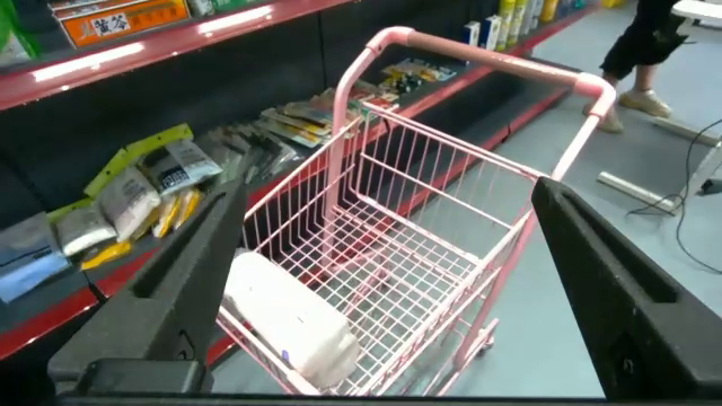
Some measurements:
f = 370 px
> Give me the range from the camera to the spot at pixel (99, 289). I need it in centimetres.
Approximately 76.1 centimetres.
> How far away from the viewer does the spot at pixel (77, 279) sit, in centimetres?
Its depth is about 77.0 centimetres.
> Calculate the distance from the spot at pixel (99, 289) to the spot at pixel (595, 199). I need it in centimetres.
174.4 centimetres
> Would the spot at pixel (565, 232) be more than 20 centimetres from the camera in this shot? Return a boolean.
False
